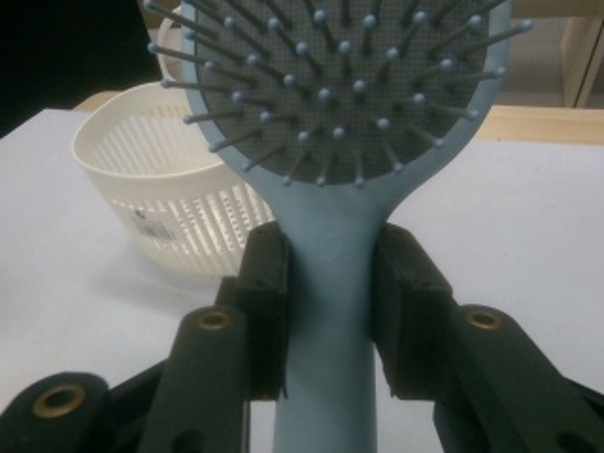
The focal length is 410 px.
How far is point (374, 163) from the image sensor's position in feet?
0.28

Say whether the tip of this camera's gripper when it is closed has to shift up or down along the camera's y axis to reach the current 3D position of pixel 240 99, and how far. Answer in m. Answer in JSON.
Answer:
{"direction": "up", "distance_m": 0.035}

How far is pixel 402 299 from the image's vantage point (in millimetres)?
76

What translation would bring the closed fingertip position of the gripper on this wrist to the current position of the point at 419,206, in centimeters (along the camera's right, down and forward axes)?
(8.7, -2.4, 21.2)

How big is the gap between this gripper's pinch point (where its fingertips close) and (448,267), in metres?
0.19

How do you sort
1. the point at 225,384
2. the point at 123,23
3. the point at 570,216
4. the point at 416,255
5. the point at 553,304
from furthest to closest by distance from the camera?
the point at 123,23 > the point at 570,216 > the point at 553,304 > the point at 416,255 > the point at 225,384

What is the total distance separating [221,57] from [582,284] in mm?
265

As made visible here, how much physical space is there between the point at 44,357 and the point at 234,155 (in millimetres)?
269

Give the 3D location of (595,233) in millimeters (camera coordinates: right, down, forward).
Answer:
(199, 5, 282)

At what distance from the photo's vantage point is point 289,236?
0.304 feet

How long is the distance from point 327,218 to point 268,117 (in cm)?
2.4

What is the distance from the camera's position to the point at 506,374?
58mm

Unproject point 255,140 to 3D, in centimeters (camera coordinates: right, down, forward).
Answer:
(-1.0, -1.8, 8.7)

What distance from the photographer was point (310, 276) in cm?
9.1

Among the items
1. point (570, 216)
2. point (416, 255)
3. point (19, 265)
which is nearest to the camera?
point (416, 255)

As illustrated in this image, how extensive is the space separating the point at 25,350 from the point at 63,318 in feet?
0.10

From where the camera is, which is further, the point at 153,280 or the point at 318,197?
the point at 153,280

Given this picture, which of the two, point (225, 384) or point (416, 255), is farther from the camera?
point (416, 255)

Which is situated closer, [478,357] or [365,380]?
[478,357]

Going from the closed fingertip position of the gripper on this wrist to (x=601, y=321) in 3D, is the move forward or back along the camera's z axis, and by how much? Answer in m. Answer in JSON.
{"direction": "forward", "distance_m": 0.124}

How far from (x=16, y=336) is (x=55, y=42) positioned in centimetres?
120.0

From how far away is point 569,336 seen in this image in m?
0.23

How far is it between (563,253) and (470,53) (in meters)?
0.24

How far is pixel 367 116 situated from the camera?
0.08 m

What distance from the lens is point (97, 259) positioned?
1.105 ft

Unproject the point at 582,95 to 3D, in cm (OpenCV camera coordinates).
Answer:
(97.7, -45.8, 145.1)

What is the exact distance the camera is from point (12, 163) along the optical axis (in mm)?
485
